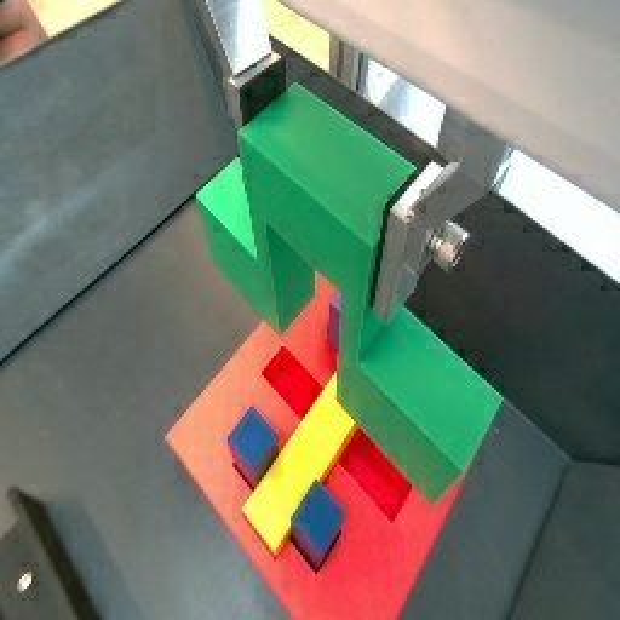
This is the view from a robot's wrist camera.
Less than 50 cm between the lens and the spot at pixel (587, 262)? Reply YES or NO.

YES

